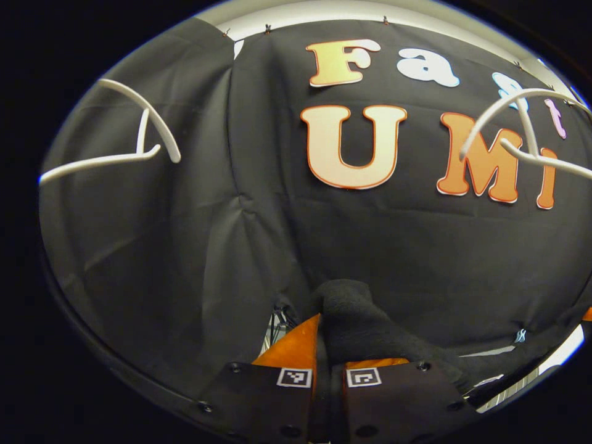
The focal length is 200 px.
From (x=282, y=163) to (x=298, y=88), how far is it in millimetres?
330

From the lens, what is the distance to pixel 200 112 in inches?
20.16

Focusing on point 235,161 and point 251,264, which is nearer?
point 235,161

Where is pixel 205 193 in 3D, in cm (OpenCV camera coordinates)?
(-30.5, -10.4, 60.0)

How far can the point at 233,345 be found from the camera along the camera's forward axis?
0.683 meters

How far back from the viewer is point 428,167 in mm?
489

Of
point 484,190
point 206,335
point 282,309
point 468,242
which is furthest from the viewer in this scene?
point 282,309

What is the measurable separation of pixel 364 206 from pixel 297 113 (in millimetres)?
435

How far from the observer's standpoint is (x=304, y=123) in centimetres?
59.0

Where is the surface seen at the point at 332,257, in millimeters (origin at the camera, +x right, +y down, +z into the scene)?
(136, 155, 735)

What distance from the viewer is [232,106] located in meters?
0.592

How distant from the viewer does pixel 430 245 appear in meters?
0.567

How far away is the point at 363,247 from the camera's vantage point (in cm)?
66.9

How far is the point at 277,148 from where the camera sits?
69.1 cm

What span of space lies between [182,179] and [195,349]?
70.9 centimetres

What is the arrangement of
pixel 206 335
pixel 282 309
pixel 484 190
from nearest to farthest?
pixel 484 190 → pixel 206 335 → pixel 282 309

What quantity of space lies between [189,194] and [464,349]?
67.53 inches

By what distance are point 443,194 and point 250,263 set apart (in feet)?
2.466

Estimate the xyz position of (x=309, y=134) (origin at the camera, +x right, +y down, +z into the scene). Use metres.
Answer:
(0.035, -0.328, 0.594)

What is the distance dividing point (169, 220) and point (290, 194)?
437 mm

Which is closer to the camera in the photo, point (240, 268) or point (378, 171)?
point (378, 171)

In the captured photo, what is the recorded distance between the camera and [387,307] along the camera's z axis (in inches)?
28.32
